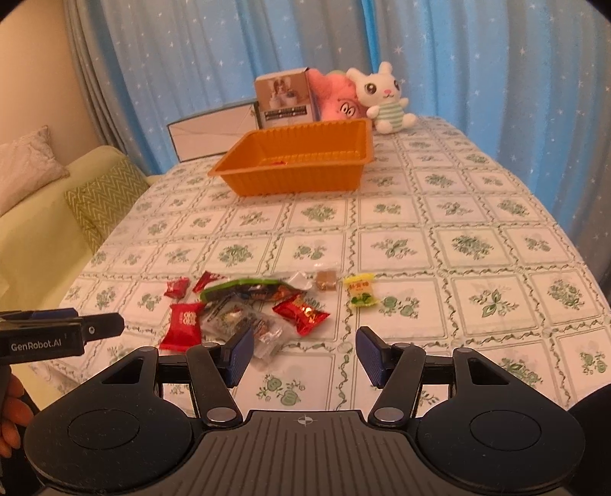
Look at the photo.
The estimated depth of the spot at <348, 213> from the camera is 0.405m.
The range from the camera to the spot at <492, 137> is 0.748m.
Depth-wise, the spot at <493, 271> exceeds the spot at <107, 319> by 0.090m.
